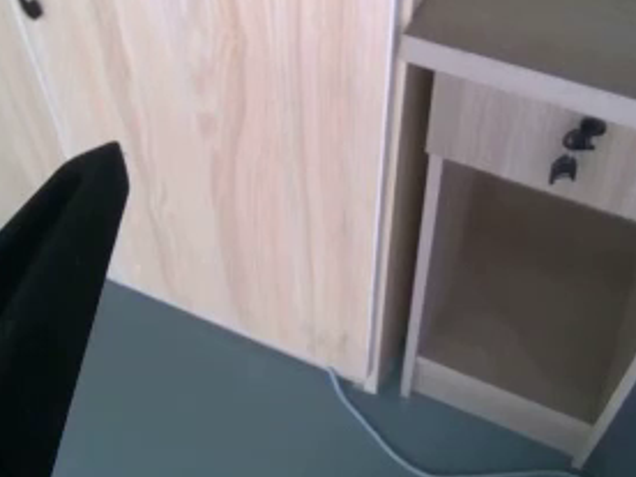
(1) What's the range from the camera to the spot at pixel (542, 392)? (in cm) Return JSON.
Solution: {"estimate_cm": 104.1}
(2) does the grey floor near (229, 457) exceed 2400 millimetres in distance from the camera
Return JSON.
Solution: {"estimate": false}
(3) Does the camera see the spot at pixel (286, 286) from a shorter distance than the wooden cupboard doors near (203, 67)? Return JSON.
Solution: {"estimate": false}
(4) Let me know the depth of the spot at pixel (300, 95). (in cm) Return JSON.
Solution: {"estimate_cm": 74.4}
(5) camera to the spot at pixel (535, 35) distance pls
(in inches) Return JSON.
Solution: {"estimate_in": 25.2}
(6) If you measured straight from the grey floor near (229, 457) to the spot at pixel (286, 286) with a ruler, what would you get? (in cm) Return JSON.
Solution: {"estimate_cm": 28.2}
